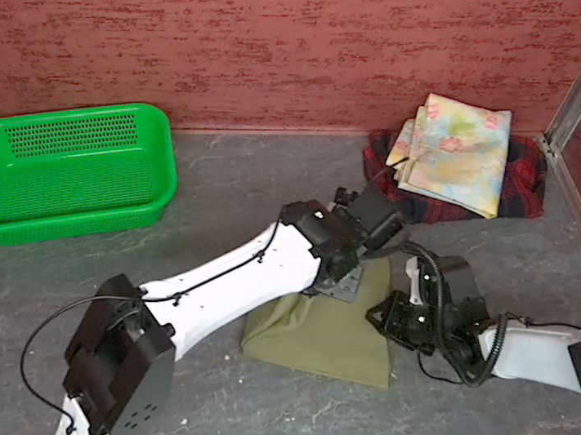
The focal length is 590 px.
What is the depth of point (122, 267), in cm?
103.8
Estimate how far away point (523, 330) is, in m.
0.648
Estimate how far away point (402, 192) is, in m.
1.067
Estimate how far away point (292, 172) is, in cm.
117.8
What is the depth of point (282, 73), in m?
1.153
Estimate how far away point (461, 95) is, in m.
1.190
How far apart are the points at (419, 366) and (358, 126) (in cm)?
57.5
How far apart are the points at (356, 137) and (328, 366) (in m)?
0.523
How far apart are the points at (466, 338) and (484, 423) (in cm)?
23.6
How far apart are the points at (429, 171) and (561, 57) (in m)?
0.365
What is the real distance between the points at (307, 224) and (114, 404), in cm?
25.8
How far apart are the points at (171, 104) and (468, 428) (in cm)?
79.0
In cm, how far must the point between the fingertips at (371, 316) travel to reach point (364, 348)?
8.1
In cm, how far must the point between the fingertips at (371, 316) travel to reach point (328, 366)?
12.1
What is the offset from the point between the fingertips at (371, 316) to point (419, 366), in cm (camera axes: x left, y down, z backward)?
-4.3, 4.4, 12.5
